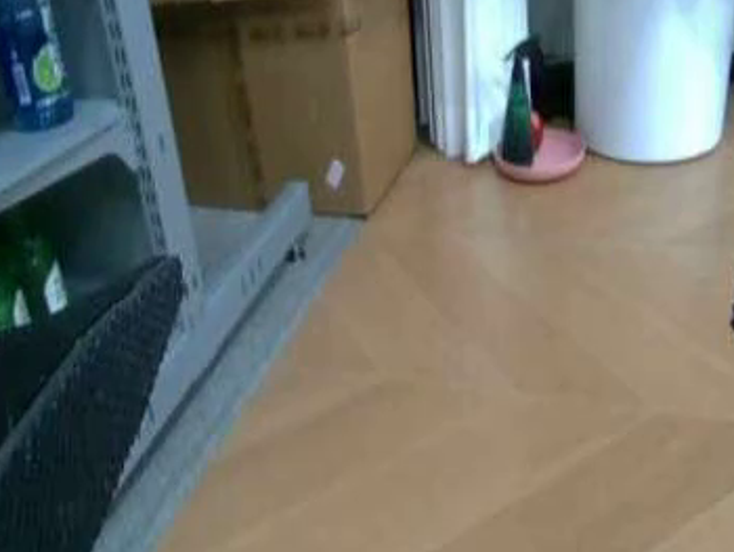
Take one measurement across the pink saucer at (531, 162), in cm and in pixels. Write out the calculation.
Actual span ≈ 21.0 cm
Opposite edges: (504, 175), (582, 139)
Span in pixels = √((582 − 504)² + (175 − 139)²) = 86 px
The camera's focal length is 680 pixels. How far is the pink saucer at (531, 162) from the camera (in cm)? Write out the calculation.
Depth = focal length × actual span ÷ span in pixels = 680 × 21.0 ÷ 86 = 166.0 cm
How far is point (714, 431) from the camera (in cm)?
89.1
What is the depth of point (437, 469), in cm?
90.0
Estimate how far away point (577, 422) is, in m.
0.934
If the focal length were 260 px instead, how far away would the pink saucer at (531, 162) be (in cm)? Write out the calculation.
Depth = focal length × actual span ÷ span in pixels = 260 × 21.0 ÷ 86 = 63.5 cm
